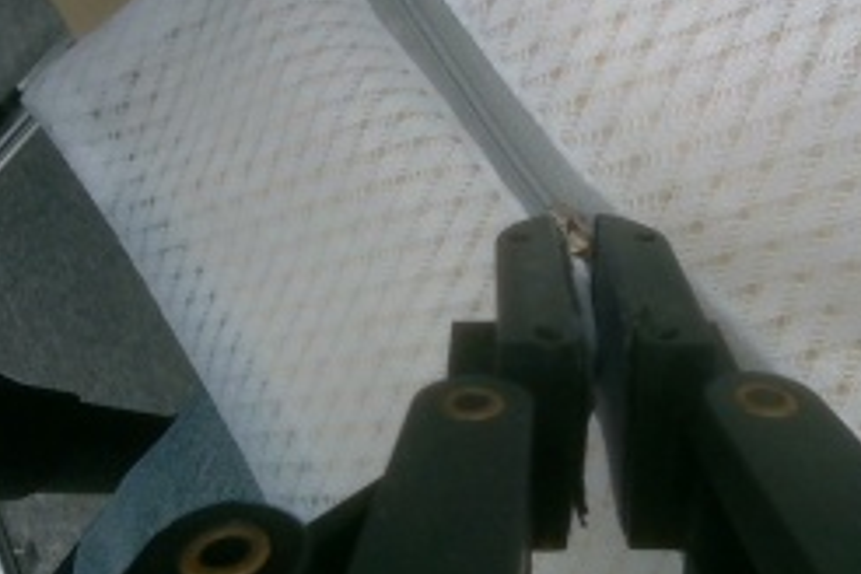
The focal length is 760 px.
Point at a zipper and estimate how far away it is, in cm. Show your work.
Position in the image: (432, 33)
Edge pixels: (414, 60), (462, 24)
Span in the image = sqrt((462 - 414)^2 + (60 - 24)^2) = 60 px
Real span: about 1.3 cm
Depth = focal length * real span / span in the image = 760 * 1.3 / 60 = 16.5 cm
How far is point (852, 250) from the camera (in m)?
0.132
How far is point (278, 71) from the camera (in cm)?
17.2
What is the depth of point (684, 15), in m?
0.144
